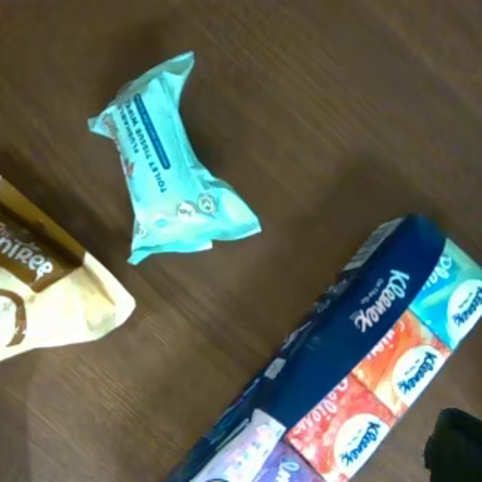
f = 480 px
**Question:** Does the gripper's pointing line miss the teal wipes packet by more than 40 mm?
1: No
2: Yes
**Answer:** 1

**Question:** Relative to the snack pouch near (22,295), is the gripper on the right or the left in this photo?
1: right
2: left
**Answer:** 1

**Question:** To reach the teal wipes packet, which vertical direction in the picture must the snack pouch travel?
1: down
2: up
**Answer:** 2

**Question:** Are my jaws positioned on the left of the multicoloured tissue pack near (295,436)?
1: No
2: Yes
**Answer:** 2

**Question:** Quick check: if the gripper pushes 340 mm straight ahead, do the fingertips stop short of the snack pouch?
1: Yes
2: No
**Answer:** 2

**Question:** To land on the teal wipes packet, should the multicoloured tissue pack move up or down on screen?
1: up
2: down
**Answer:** 1

